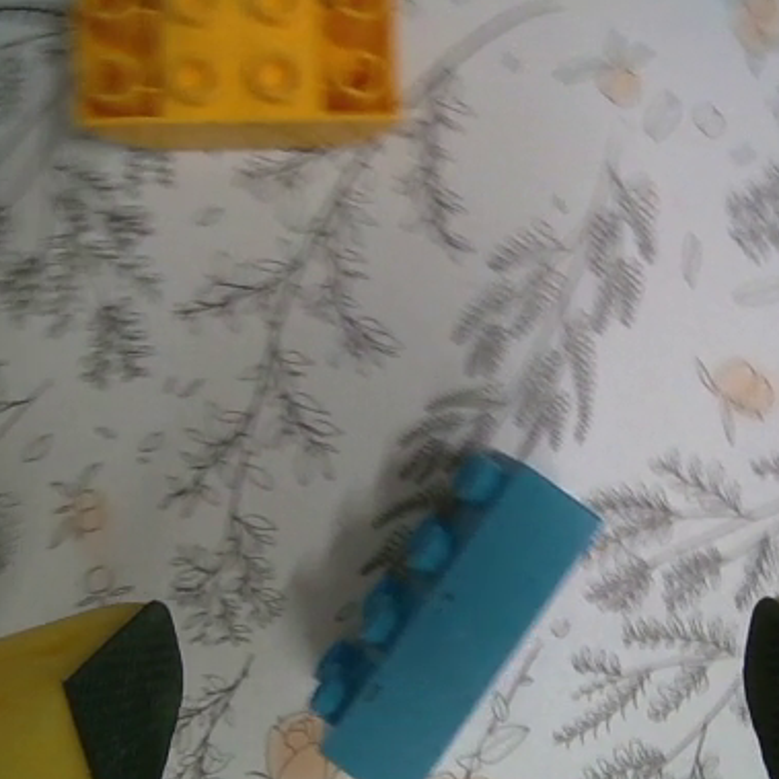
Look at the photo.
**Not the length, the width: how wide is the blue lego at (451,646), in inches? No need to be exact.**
Roughly 1in.

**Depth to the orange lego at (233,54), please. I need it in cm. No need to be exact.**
Roughly 16cm.

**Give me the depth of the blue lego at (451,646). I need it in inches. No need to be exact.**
Roughly 6in.

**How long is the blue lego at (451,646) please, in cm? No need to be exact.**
Roughly 6cm.

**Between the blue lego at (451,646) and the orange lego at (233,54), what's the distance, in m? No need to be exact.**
Roughly 0.12m.

